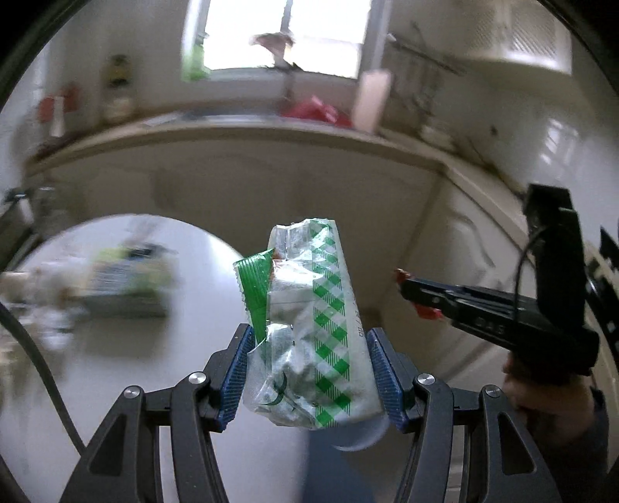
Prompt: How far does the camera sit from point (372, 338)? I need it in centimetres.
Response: 10.7 cm

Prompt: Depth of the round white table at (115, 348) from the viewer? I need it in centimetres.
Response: 23.4 cm

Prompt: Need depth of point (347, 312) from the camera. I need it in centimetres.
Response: 11.5 cm

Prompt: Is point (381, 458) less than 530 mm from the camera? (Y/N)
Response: N

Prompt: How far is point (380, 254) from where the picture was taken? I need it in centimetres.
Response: 101.7 cm

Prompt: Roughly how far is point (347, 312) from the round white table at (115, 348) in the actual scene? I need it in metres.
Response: 0.297 m

